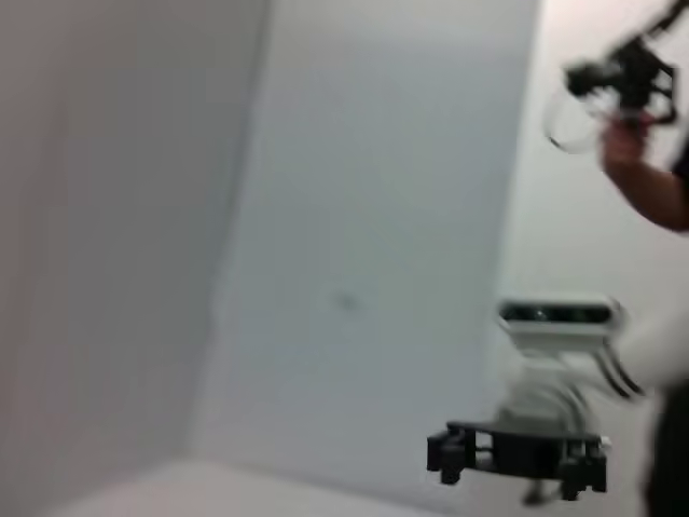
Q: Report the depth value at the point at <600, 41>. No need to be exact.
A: 120 cm from the camera.
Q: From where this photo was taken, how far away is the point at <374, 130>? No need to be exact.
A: Around 108 cm.
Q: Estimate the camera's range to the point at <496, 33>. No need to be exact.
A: I'd estimate 111 cm.
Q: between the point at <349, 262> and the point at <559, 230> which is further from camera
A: Farther: the point at <559, 230>
